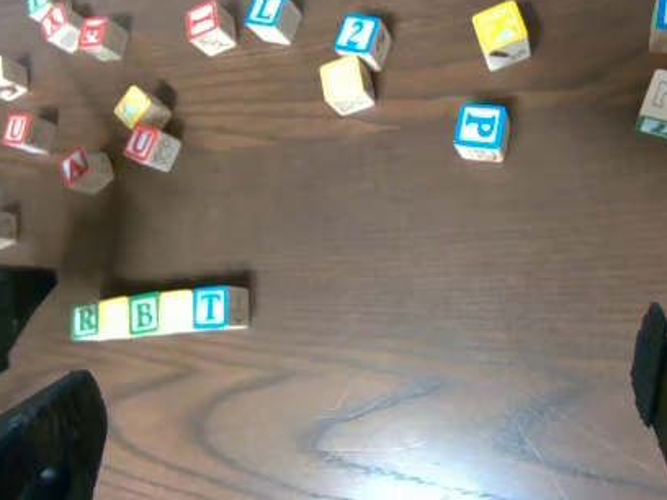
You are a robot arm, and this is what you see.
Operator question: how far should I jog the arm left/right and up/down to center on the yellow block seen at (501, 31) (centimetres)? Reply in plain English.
It needs 9.4 cm to the right and 2.9 cm up.
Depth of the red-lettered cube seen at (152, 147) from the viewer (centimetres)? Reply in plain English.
Approximately 44.0 cm.
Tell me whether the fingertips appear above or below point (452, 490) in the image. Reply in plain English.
The fingertips appear above point (452, 490) in the image.
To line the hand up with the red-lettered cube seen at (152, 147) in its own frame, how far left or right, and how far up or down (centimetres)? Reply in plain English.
The in-plane displacement from the gripper axis to the red-lettered cube seen at (152, 147) amounts to 17.1 cm to the left and 6.9 cm down.
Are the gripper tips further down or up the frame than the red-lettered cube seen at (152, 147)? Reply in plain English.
In the frame, the gripper tips appear further down.
